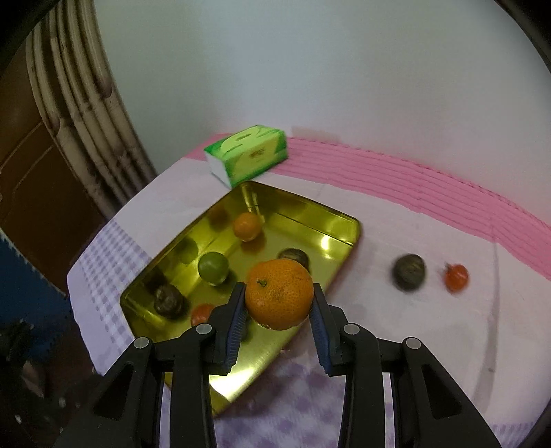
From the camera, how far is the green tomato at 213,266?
228 mm.
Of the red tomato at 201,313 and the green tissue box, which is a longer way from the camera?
The green tissue box.
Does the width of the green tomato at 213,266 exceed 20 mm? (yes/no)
Yes.
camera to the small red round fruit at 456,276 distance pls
170 mm.
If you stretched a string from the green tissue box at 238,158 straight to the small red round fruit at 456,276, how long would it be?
364 mm.
